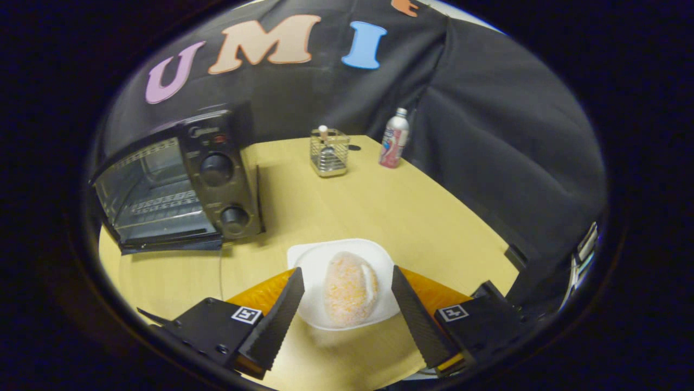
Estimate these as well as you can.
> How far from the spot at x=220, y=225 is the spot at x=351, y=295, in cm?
About 18.0 cm apart.
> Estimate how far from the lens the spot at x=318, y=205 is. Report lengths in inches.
The spot at x=318, y=205 sits about 12.3 in away.
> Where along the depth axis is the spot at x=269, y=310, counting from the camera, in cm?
The spot at x=269, y=310 sits about 7.2 cm away.
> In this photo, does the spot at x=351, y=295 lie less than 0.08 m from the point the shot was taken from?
no
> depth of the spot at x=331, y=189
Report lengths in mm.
Roughly 355 mm from the viewpoint.
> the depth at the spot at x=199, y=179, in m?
0.130 m, roughly.
